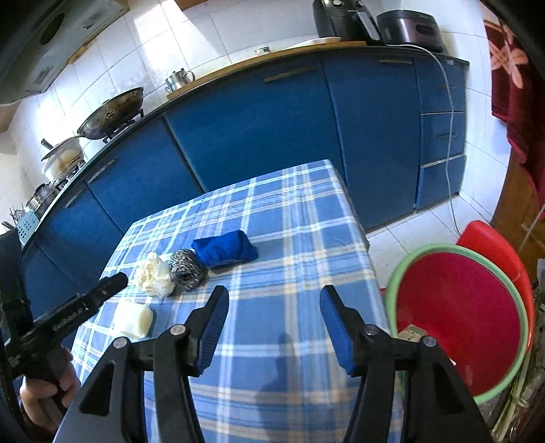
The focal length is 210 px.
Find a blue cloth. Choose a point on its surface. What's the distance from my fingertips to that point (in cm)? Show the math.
Where the fingertips would meet: pixel (274, 293), depth: about 12.9 cm
Blue cloth: pixel (230, 248), depth: about 24.8 cm
Forward = object depth - fingertip depth = 24.8 - 12.9 = 11.9 cm
Right of the fingertips: about -5.3 cm
Down from the fingertips: about -2.2 cm
Total distance = sqrt(forward^2 + right^2 + down^2) = sqrt(11.9^2 + (-5.3)^2 + (-2.2)^2) = 13.2 cm
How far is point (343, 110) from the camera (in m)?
0.534
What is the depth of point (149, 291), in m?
0.236
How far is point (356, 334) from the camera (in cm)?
7.4
